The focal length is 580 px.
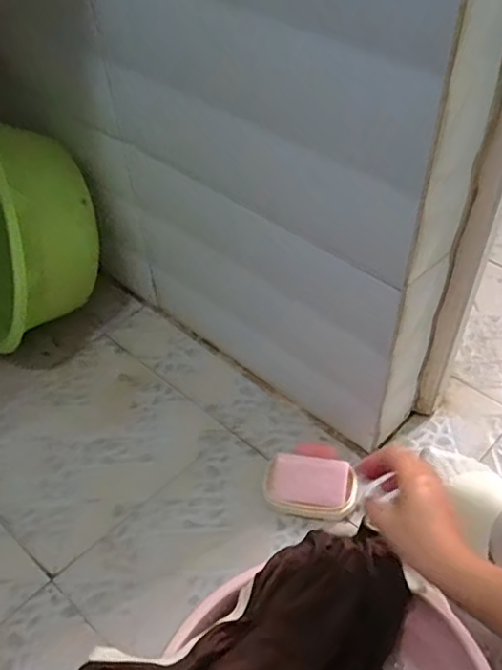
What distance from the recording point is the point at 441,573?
16.31 inches

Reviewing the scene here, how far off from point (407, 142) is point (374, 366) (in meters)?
0.280

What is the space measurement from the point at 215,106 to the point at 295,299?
23.7 centimetres

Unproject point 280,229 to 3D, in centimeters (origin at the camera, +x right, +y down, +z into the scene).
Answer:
(3.5, -12.0, 69.0)

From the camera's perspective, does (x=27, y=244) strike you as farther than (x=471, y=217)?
Yes

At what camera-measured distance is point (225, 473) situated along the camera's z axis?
797 mm

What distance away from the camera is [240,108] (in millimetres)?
640

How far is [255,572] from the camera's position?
0.549 m

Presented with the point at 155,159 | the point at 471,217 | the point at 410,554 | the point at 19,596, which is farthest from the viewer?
the point at 155,159

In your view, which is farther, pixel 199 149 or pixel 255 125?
pixel 199 149

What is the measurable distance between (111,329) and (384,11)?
2.355 feet

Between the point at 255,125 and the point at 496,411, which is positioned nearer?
the point at 255,125

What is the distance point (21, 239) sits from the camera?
802mm

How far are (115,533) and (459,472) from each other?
44.8cm

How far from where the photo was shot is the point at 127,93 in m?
0.767

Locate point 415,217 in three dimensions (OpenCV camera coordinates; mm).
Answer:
(154, -108, 544)

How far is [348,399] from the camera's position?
78.9 cm

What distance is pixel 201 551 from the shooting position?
0.711 metres

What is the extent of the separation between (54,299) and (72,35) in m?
0.336

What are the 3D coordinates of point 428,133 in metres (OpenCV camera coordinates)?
(0.146, -0.162, 0.483)

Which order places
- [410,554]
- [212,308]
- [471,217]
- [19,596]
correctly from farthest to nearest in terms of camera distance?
[212,308] → [19,596] → [471,217] → [410,554]

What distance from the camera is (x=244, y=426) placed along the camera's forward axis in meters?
0.857

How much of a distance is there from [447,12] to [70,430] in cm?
71.7
